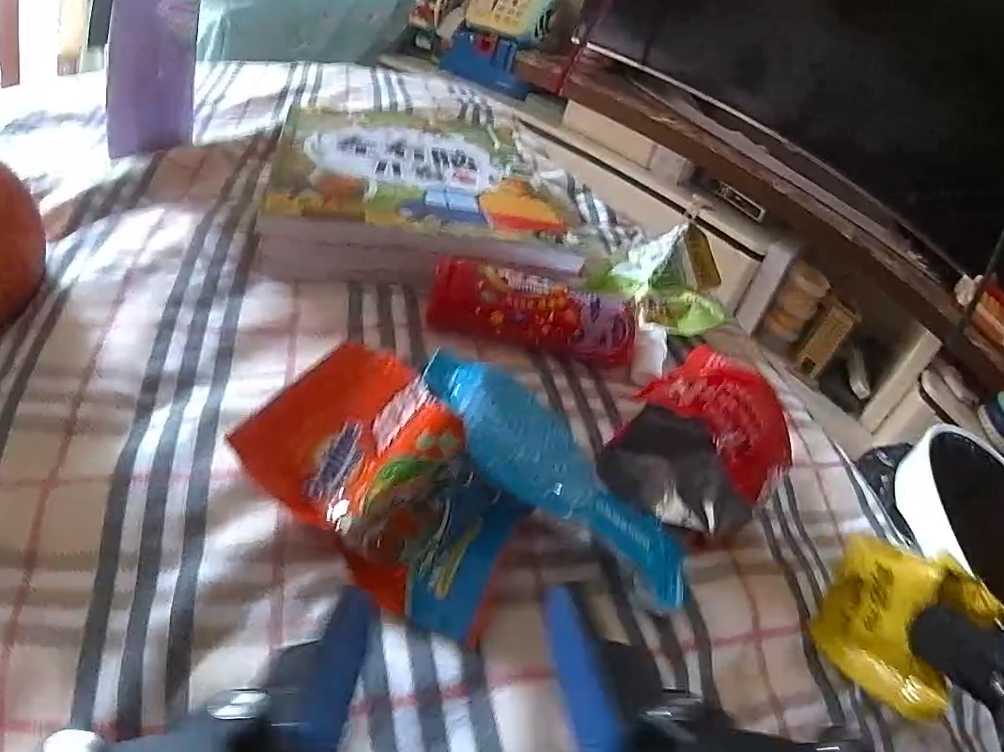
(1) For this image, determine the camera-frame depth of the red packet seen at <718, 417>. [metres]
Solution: Approximately 0.173 metres.
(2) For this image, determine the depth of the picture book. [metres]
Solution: Approximately 0.278 metres.
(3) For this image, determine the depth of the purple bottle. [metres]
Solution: Approximately 0.239 metres.
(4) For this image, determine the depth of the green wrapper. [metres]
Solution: Approximately 0.275 metres.
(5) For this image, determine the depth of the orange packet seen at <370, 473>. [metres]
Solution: Approximately 0.139 metres.
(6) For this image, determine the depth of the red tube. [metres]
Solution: Approximately 0.237 metres.
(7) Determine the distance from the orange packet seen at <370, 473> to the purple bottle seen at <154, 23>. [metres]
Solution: Close to 0.320 metres.
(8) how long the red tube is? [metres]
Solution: It measures roughly 0.091 metres.
